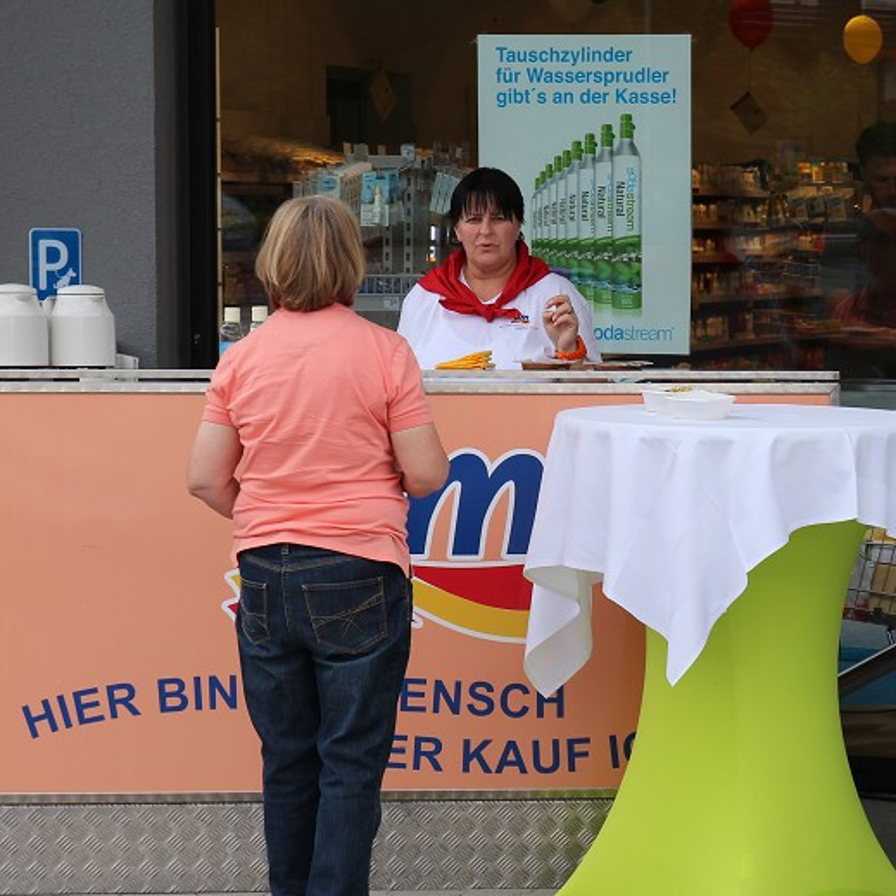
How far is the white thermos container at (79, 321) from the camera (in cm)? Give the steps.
Opposite edges: (83, 284), (83, 368)
True size ≈ 26.6 cm
Apparent size = 368 - 284 = 84 px
Focal length ≈ 2310 px
Depth = focal length * true size / apparent size = 2310 * 26.6 / 84 = 731.5 cm
